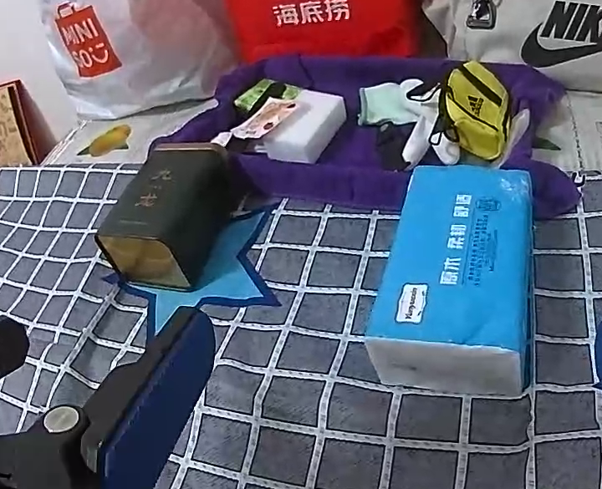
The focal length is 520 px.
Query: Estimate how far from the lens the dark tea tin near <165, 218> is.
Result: Somewhere near 0.397 m.
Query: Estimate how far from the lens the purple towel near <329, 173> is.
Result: Somewhere near 0.430 m.
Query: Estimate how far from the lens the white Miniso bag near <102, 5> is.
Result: Somewhere near 0.531 m.
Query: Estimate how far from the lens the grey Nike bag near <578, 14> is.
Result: Somewhere near 0.438 m.
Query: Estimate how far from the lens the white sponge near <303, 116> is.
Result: Somewhere near 0.496 m.
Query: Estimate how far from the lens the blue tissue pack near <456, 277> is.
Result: Somewhere near 0.292 m.
